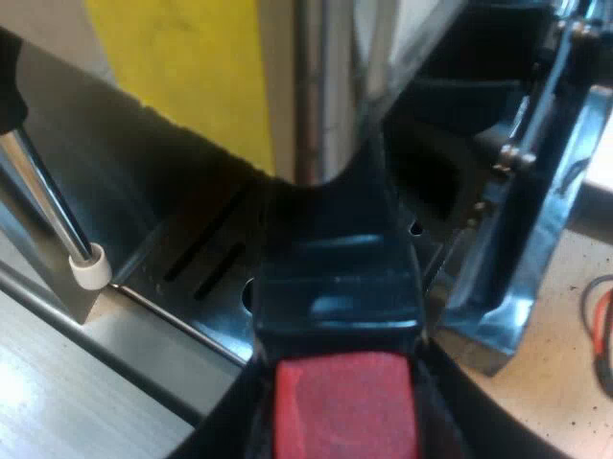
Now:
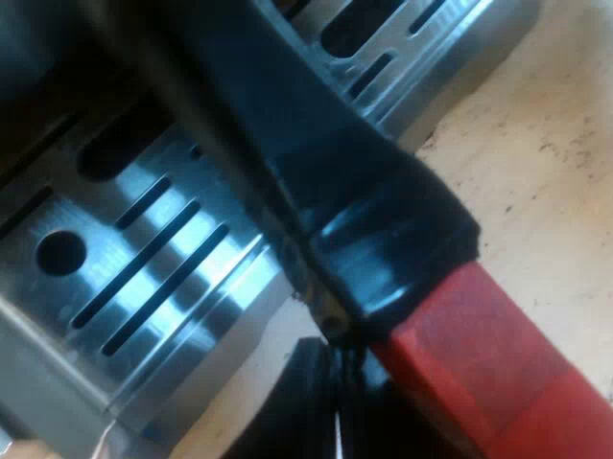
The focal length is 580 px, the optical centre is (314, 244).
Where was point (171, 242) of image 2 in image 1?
hidden
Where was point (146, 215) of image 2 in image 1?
hidden
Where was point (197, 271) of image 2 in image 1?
hidden
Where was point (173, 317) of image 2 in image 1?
hidden
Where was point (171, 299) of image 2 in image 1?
hidden
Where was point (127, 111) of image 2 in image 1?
hidden
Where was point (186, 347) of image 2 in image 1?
hidden
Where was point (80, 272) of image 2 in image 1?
hidden
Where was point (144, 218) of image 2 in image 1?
hidden
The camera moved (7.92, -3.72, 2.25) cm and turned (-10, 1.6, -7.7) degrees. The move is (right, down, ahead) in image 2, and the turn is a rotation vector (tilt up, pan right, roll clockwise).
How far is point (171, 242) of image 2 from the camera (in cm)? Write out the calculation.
In image 1: hidden, so can't triangulate
Depth by eye: about 23.4 cm
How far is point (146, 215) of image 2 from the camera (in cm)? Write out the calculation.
In image 1: hidden, so can't triangulate
Depth by eye: about 23.7 cm
